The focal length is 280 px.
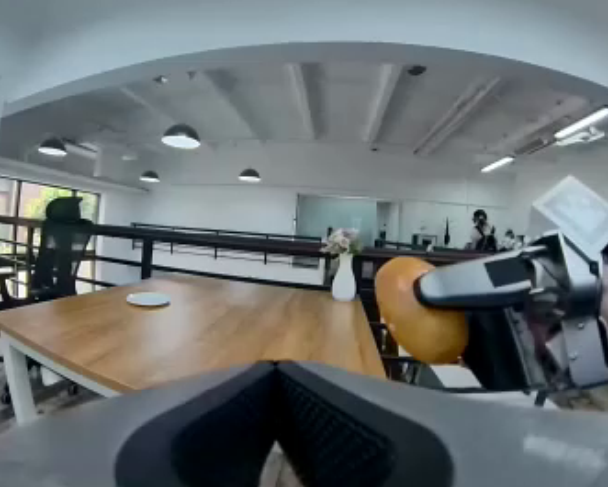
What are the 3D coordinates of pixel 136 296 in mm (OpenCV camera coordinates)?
(-594, 204, 888)

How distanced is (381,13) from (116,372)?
2042mm

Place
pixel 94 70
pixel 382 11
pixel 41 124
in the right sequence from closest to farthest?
pixel 382 11
pixel 94 70
pixel 41 124

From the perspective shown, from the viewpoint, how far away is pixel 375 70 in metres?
3.84

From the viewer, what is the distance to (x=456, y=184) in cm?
565.5

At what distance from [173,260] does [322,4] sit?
7155mm

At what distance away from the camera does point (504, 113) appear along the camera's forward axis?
4116mm

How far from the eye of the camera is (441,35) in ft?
4.32

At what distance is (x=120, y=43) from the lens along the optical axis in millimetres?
1528

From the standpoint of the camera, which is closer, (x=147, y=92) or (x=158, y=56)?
(x=158, y=56)

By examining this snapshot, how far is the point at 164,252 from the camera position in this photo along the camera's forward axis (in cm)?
718.6

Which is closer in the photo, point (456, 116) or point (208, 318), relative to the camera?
point (208, 318)

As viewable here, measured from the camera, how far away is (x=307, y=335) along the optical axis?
793mm

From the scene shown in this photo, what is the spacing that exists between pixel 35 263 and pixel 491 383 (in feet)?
7.46

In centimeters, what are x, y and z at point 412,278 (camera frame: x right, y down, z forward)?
(8.3, 2.7, 21.1)

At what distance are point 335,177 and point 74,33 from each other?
500.1 cm

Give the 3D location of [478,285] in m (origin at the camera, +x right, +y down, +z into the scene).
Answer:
(0.116, 0.029, 0.174)

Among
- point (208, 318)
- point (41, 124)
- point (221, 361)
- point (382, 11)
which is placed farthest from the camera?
point (41, 124)

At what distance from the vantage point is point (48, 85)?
1.61m

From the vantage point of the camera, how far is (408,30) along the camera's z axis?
4.379 feet

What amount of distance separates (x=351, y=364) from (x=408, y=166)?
19.041 ft

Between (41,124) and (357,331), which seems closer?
(357,331)

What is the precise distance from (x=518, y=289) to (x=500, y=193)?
6.99 metres
